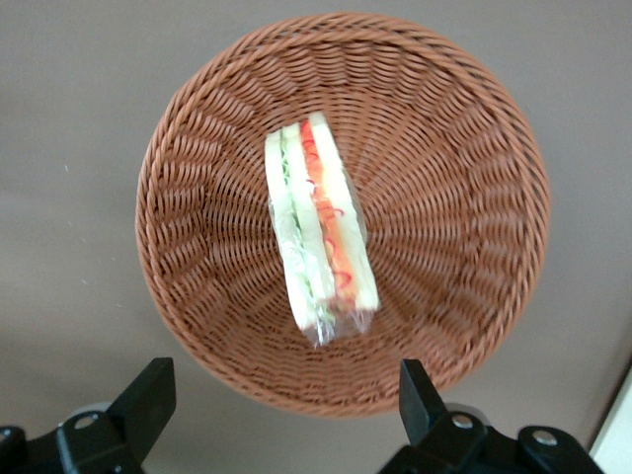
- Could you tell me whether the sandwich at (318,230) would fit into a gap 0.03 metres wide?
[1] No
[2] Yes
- 1
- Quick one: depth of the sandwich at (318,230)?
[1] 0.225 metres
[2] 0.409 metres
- 1
